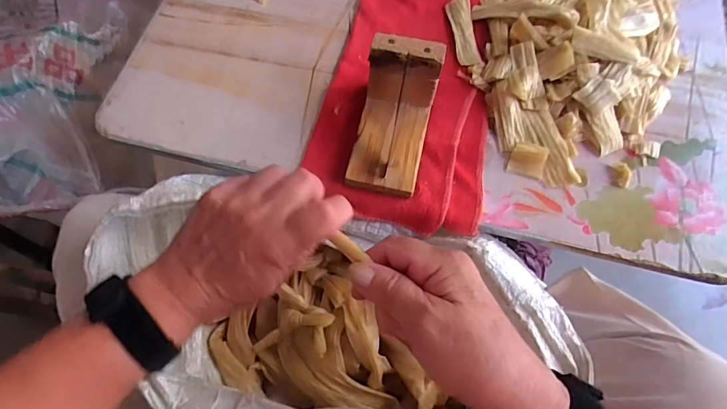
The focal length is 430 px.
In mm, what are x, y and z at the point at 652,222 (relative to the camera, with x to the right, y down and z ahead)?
(254, 15, 376)

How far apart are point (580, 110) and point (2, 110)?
651mm

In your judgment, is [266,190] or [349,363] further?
[349,363]

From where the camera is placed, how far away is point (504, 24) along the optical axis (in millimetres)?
436

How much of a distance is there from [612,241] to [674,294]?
56.7cm

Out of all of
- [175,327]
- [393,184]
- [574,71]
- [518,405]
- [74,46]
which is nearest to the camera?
[518,405]

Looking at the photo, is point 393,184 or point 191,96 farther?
point 191,96

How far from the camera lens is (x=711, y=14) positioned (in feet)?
1.51

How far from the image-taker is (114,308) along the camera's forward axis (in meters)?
0.26

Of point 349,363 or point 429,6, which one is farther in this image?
point 429,6

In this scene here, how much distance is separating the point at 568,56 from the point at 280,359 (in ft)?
1.29

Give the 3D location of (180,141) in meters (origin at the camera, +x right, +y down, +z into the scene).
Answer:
(-0.172, -0.059, 0.402)

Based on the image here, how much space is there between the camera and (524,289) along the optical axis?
346mm

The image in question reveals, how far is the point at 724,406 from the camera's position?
0.37 m

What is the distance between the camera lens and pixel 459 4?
1.475ft

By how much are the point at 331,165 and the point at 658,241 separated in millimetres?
292

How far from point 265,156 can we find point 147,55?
17.2 cm

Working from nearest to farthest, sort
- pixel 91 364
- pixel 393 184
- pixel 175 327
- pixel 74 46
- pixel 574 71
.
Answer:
pixel 91 364, pixel 175 327, pixel 393 184, pixel 574 71, pixel 74 46

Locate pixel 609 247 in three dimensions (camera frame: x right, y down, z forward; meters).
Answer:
(0.211, 0.037, 0.366)

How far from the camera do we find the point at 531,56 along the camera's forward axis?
15.92 inches

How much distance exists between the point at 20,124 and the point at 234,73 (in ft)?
1.03

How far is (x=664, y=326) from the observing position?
0.47 meters

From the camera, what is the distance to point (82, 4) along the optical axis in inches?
23.73
